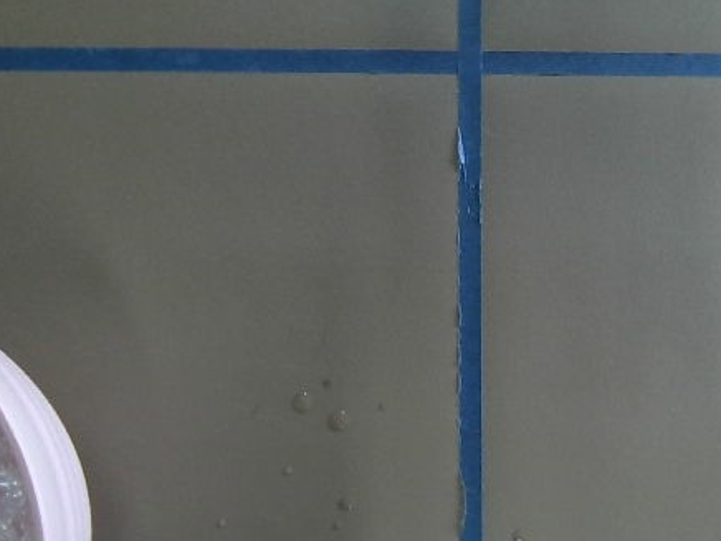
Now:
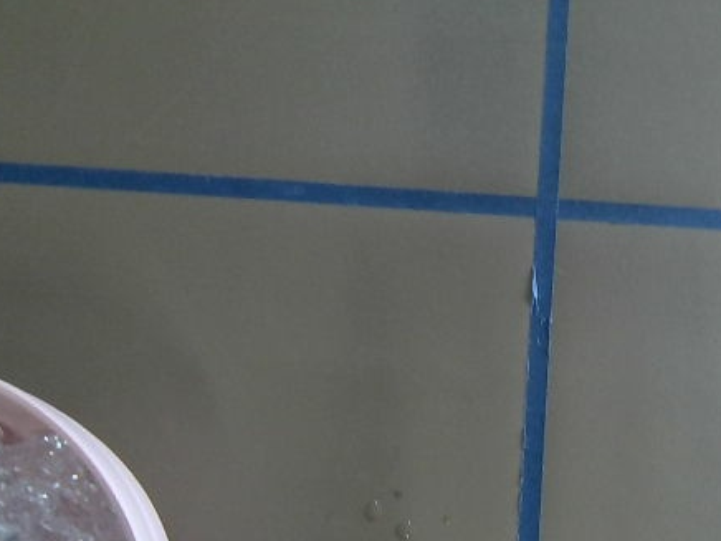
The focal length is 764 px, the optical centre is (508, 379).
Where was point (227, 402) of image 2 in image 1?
[135, 296]
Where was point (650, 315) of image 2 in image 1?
[589, 174]
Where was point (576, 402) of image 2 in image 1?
[513, 274]
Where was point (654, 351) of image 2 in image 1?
[594, 214]
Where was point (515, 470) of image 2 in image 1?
[451, 351]
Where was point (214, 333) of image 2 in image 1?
[113, 221]
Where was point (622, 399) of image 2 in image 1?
[563, 268]
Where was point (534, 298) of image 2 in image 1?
[462, 163]
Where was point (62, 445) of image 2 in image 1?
out of view
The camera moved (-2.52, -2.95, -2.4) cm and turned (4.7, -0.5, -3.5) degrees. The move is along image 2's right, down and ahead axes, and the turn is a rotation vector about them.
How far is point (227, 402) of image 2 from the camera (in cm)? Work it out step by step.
Same point in image 1: (135, 296)
Lens distortion: small
Without the rotation = (135, 296) rotated by (-4.7, 0.5, 3.5) degrees = (149, 337)
Parallax in x = 149 - 227 = -78 px
Pixels from centre = 149 - 508 = -359 px
Depth = (focal length · move right - pixels from centre · move ahead) / parallax = (764 · (-2.52) - (-359) · (-2.4)) / (-78) = (-1925.28 - 861.6) / (-78) = -2786.88 / (-78) = 35.7 cm
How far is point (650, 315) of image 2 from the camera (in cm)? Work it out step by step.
Same point in image 1: (589, 174)
Lens distortion: small
Without the rotation = (589, 174) rotated by (-4.7, 0.5, 3.5) degrees = (604, 245)
Parallax in y = 245 - 315 = -70 px
Pixels from centre = 245 - 379 = -134 px
Depth = (focal length · move down - pixels from centre · move ahead) / parallax = (764 · (-2.95) - (-134) · (-2.4)) / (-70) = (-2253.8 - 321.6) / (-70) = -2575.4 / (-70) = 36.8 cm
